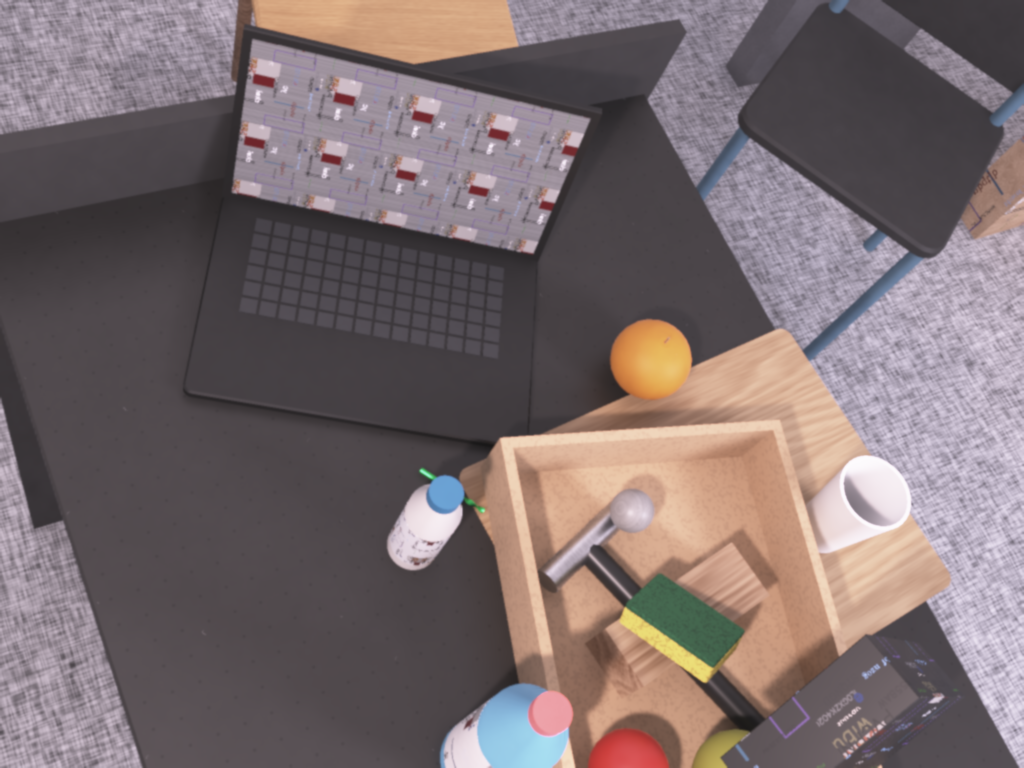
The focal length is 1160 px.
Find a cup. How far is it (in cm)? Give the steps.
Pixel: (865, 496)
Endpoints: (809, 517), (904, 482)
Apparent size = √((904 − 809)² + (517 − 482)²) = 101 px
Actual size ≈ 10.0 cm
Distance from the camera = focal length × actual size ÷ apparent size = 1160 × 10.0 ÷ 101 = 114.9 cm
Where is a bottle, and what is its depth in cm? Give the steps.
Pixel: (426, 523)
Endpoints: (405, 507), (449, 536)
Apparent size = √((449 − 405)² + (536 − 507)²) = 53 px
Actual size ≈ 4.6 cm
Distance from the camera = focal length × actual size ÷ apparent size = 1160 × 4.6 ÷ 53 = 100.7 cm
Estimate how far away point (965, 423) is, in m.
2.505
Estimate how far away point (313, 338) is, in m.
1.150
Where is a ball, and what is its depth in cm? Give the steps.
Pixel: (632, 510)
Endpoints: (632, 488), (632, 532)
Apparent size = 532 − 488 = 44 px
Actual size ≈ 4.2 cm
Distance from the camera = focal length × actual size ÷ apparent size = 1160 × 4.2 ÷ 44 = 110.7 cm
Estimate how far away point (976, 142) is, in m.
2.212
